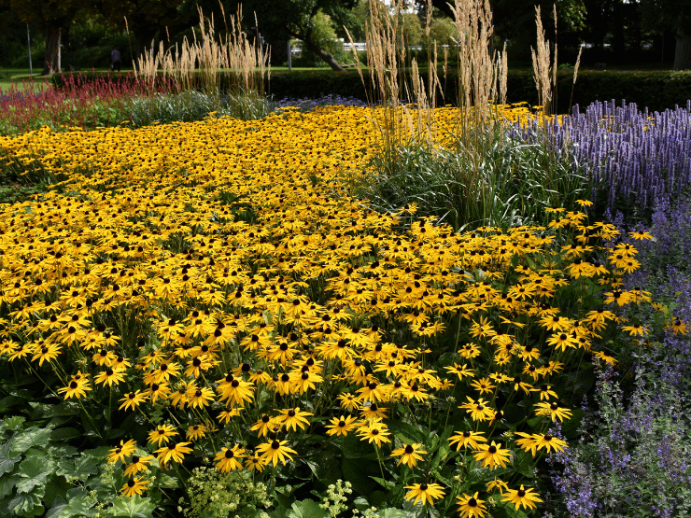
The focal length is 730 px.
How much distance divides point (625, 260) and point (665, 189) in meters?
2.51

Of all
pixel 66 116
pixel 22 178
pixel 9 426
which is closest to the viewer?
pixel 9 426

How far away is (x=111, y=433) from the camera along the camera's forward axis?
300cm

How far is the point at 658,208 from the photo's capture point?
16.8ft

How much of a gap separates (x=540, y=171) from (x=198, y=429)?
13.0 feet

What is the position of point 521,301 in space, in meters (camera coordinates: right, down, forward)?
(0.84, 0.20, 3.57)

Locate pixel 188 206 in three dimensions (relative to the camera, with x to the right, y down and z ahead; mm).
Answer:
(-1324, -440, 6048)

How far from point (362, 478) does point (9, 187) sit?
6.38m

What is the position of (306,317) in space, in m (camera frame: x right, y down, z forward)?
(-0.17, 0.25, 3.08)

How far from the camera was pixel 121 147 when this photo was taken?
24.5ft

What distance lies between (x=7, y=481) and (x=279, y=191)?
317 centimetres

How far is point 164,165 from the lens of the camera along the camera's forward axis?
6.80 meters

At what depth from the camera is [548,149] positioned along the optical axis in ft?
19.2

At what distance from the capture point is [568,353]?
3551mm

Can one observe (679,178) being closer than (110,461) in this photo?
No

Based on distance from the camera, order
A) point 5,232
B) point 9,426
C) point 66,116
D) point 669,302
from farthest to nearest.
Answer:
1. point 66,116
2. point 5,232
3. point 669,302
4. point 9,426

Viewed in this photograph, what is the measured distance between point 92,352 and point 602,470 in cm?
230

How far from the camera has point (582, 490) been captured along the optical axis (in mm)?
2482

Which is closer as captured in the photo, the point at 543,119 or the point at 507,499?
the point at 507,499

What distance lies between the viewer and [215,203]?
5506 mm

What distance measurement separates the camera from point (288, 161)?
6.39m

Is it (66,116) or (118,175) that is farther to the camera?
(66,116)

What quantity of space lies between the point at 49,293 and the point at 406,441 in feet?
6.80
